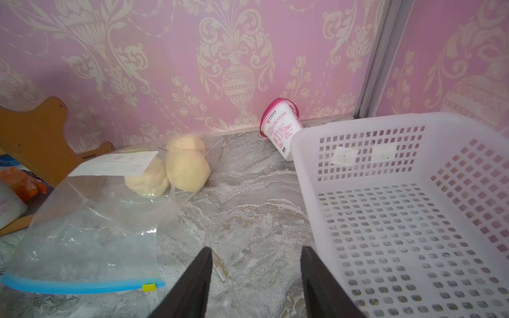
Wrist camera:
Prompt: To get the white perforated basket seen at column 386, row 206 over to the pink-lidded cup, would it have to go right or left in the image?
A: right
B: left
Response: B

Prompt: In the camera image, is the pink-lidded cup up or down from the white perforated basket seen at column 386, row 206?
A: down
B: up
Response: B

